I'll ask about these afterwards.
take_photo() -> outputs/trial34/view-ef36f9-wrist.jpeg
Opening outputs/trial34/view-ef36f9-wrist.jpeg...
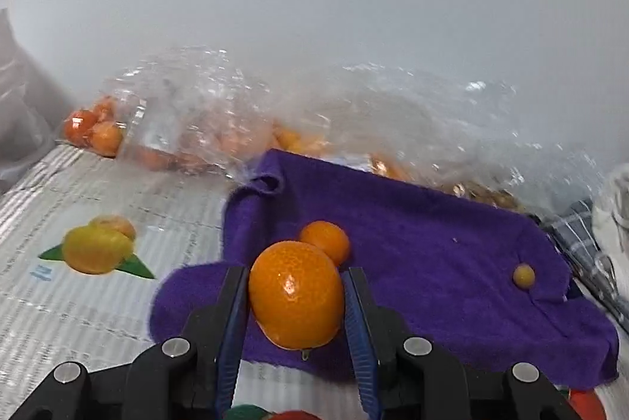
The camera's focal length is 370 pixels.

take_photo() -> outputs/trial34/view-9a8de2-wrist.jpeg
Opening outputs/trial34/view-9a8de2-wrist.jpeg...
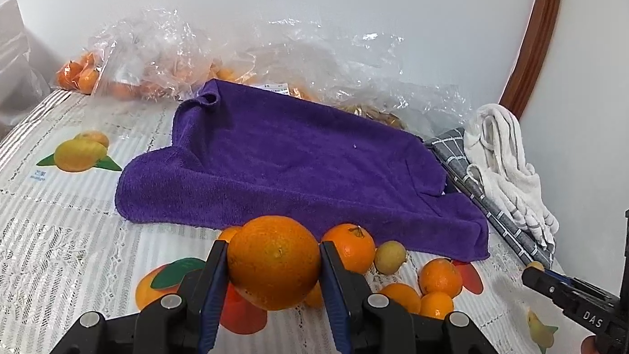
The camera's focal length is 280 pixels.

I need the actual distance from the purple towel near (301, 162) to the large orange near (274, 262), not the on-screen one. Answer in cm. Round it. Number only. 21
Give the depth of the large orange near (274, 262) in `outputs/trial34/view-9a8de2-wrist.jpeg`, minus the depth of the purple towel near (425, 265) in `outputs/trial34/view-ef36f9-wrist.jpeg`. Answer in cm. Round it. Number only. -21
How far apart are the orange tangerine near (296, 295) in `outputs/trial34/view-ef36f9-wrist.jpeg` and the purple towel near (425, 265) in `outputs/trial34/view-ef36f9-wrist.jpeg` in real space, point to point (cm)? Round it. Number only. 24
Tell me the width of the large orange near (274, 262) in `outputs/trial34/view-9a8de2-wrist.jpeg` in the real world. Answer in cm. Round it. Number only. 4
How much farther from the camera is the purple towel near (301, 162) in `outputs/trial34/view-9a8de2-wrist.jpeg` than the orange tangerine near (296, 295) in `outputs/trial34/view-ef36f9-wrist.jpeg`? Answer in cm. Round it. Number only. 20
